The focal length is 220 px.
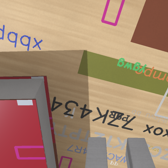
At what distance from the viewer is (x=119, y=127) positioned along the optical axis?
0.519 ft

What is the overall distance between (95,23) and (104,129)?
3.02 inches

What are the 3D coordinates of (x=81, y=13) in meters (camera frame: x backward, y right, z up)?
(-0.122, -0.001, 0.040)

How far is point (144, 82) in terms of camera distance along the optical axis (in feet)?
0.461

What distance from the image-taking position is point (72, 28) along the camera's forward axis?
12.7 centimetres

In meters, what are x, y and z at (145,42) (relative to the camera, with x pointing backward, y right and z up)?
(-0.128, 0.037, 0.025)

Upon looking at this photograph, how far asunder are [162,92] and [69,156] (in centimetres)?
8.8

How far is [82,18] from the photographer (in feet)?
0.406

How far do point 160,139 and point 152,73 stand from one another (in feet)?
0.185

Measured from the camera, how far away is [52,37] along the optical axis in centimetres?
12.9

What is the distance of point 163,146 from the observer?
0.165 m

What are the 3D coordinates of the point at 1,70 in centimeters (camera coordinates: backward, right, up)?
(-14.1, -5.3, 0.8)

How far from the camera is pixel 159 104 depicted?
0.485 feet

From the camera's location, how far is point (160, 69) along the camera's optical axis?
0.136 meters

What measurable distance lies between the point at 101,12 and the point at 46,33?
35 millimetres

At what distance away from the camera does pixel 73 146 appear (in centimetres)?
16.9
